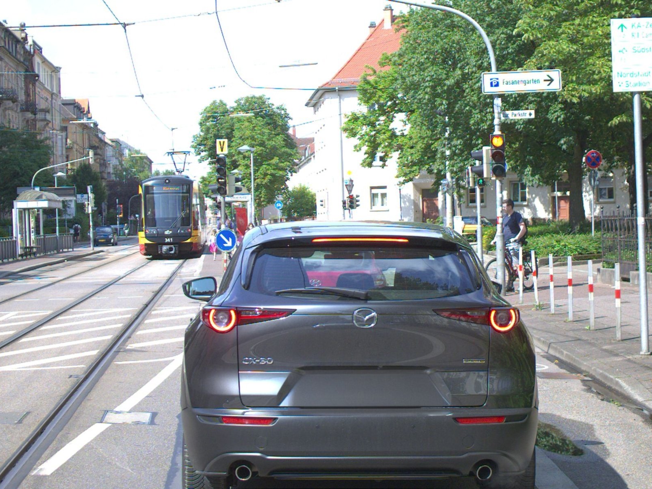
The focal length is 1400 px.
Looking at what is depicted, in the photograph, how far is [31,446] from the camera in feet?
31.2

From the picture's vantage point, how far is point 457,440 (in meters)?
6.42

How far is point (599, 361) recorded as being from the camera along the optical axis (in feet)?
48.5

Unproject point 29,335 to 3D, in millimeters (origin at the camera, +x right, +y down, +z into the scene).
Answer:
(-4033, 1235, 19041)

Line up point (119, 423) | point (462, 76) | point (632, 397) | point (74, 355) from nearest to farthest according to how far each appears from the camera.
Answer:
point (119, 423) → point (632, 397) → point (74, 355) → point (462, 76)

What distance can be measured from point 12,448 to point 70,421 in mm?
1266

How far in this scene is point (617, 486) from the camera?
8.35m

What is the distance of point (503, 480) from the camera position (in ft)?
22.4

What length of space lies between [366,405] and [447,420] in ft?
1.25

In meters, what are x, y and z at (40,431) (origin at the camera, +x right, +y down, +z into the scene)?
(-2.07, 1.35, 10.16)

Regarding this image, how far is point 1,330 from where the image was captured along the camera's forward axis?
20083 millimetres

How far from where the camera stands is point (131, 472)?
339 inches

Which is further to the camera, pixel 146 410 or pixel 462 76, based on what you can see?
pixel 462 76

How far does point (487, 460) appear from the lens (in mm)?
6444

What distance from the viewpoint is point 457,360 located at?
6514 millimetres

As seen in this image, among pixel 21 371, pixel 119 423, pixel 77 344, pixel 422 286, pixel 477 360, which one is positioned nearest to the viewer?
pixel 477 360

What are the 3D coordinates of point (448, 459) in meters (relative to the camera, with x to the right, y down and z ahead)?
(0.56, 0.98, 6.40)

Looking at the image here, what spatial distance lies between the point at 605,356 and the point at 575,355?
60cm

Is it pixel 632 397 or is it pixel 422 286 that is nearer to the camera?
pixel 422 286

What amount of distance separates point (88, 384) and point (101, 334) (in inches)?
231

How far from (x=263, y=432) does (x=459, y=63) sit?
42324 mm

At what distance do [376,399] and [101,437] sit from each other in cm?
375

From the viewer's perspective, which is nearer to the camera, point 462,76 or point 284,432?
point 284,432
